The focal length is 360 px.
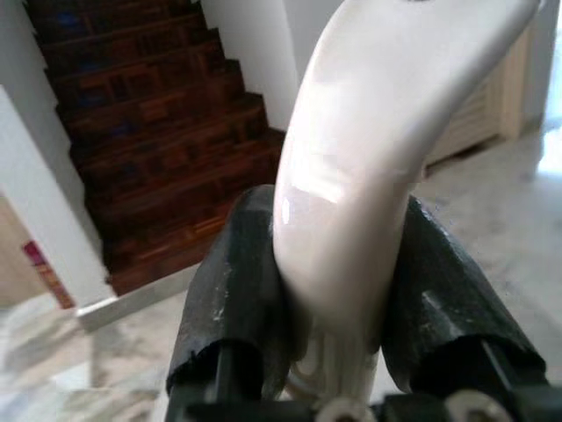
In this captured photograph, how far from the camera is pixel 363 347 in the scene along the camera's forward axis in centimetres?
6.6

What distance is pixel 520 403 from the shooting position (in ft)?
0.255

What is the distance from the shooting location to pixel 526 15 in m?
0.073

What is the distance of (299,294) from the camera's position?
0.062 m

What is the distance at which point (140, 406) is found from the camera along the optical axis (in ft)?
3.091

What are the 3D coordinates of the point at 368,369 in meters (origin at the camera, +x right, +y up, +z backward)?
(0.018, -0.034, -0.072)

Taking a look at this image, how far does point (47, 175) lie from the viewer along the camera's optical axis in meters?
1.025

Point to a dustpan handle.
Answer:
(369, 133)

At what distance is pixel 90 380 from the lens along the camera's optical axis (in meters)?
1.045

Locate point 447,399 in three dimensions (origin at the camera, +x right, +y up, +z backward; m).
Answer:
(0.038, -0.045, -0.082)

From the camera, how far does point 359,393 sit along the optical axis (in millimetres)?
71
